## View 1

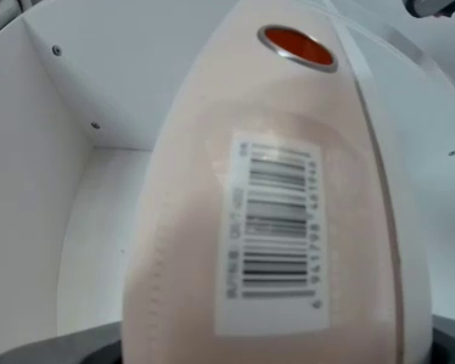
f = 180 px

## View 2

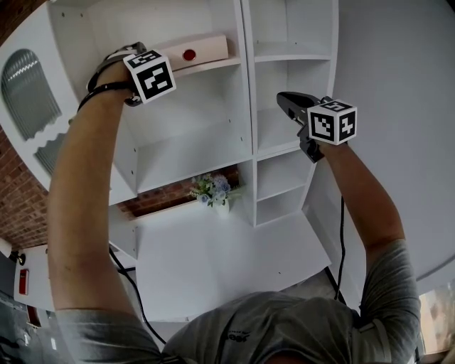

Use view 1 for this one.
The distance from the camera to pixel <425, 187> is 21.9 cm.
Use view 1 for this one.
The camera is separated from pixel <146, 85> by 41.9 cm.
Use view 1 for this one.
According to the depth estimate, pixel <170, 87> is 42.1 cm from the camera.
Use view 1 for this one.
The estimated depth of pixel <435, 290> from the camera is 14.0 cm.
